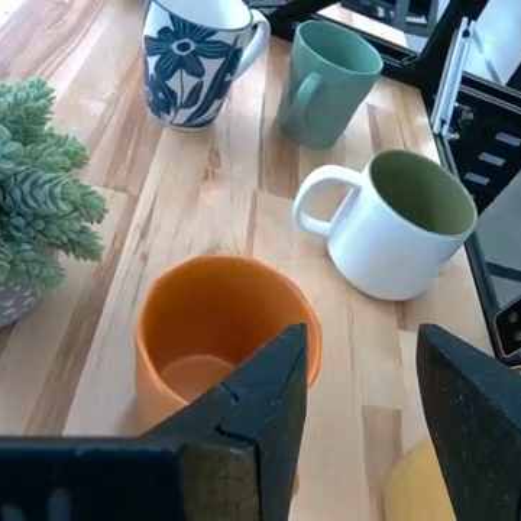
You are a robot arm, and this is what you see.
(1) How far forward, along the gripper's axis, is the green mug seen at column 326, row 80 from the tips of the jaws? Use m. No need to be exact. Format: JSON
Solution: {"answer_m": 0.37}
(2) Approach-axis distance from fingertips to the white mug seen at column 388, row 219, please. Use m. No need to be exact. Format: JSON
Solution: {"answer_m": 0.23}
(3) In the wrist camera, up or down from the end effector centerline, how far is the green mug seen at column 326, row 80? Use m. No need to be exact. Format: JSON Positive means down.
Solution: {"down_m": -0.07}
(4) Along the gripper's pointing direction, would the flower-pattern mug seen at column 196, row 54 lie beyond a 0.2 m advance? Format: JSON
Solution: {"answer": true}
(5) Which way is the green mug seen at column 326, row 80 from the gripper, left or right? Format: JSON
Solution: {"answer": "left"}
